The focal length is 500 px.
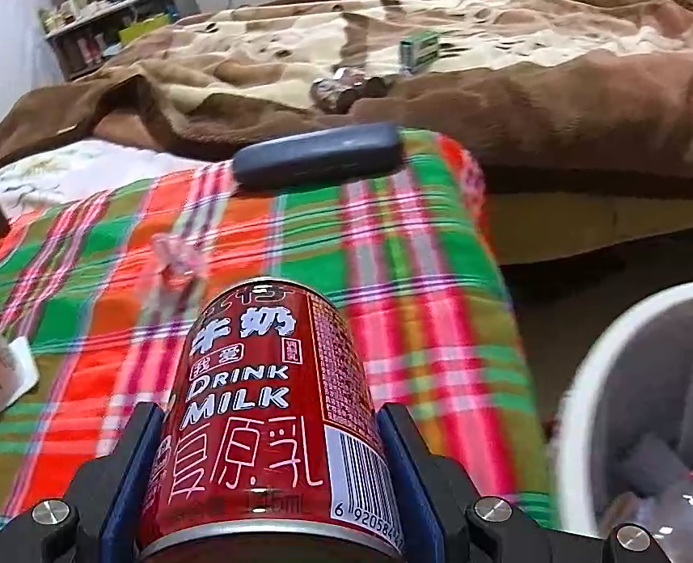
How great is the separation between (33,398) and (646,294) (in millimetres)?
1025

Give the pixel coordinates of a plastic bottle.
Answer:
(689, 497)

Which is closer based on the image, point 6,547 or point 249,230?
point 6,547

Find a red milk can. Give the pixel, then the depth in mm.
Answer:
(272, 444), 80 mm

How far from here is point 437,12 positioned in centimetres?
118.4

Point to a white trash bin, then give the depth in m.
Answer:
[632, 355], 0.232 m

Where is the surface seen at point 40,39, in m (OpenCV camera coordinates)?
(-1.435, -1.210, 1.877)

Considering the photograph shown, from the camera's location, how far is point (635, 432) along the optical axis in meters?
0.27

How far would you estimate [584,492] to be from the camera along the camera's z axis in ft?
0.56

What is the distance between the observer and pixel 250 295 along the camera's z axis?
12.4cm

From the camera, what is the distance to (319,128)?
638 millimetres

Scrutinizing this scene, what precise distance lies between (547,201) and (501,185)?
2.95 inches

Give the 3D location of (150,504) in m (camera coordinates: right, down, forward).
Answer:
(-0.034, 0.040, 0.077)

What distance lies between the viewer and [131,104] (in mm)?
847

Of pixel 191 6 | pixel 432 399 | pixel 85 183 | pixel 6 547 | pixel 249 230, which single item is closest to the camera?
pixel 6 547

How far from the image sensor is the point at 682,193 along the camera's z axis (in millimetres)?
632

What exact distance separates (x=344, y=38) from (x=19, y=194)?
2.520ft

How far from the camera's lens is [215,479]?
74 mm

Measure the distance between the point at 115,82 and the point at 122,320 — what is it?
0.76 metres

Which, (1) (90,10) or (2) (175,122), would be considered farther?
(1) (90,10)
